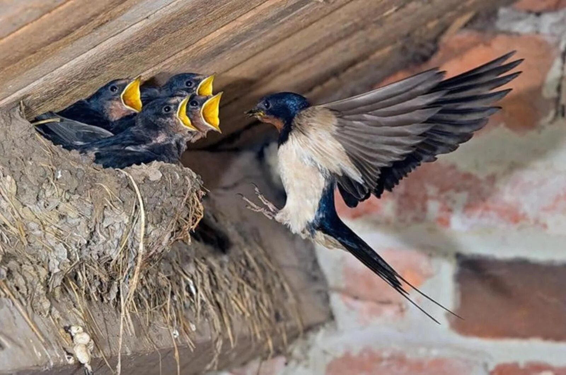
the red brick @ (446,199) distance from lens (centimetres) ... 112.2
